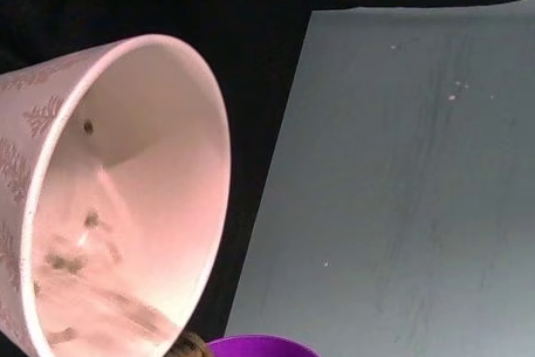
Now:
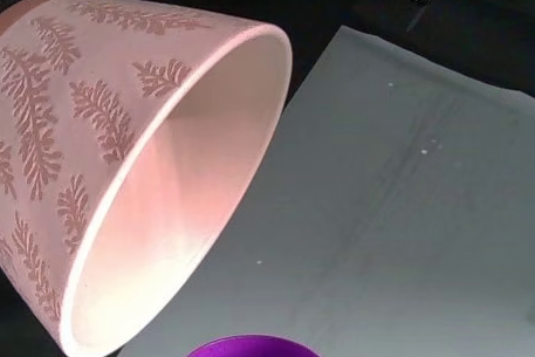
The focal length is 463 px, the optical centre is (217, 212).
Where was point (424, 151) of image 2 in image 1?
[452, 97]
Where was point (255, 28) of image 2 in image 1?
[125, 44]
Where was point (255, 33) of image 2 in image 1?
[126, 48]
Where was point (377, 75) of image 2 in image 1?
[376, 43]
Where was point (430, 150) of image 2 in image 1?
[457, 93]
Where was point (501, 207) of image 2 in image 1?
out of view
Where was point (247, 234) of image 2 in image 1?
[304, 241]
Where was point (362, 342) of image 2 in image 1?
[459, 309]
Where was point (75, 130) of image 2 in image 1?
out of view
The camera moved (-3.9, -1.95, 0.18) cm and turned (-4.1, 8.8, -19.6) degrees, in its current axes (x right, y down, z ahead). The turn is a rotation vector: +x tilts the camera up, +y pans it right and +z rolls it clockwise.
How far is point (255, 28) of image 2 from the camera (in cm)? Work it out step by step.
Same point in image 1: (125, 44)
Lens distortion: small
Without the rotation = (125, 44) rotated by (4.1, -8.8, 19.6) degrees = (118, -36)
Shift in x = 118 - 255 = -137 px
Pixels from centre = 118 - 217 = -99 px
Depth = (focal length · move right - pixels from centre · move ahead) / shift = (463 · (-3.9) - (-99) · 0.18) / (-137) = (-1805.7 - (-17.82)) / (-137) = -1787.88 / (-137) = 13.1 cm
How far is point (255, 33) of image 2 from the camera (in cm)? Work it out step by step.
Same point in image 1: (126, 48)
Lens distortion: small
Without the rotation = (126, 48) rotated by (4.1, -8.8, 19.6) degrees = (118, -31)
Shift in x = 118 - 255 = -137 px
Pixels from centre = 118 - 217 = -99 px
Depth = (focal length · move right - pixels from centre · move ahead) / shift = (463 · (-3.9) - (-99) · 0.18) / (-137) = (-1805.7 - (-17.82)) / (-137) = -1787.88 / (-137) = 13.1 cm
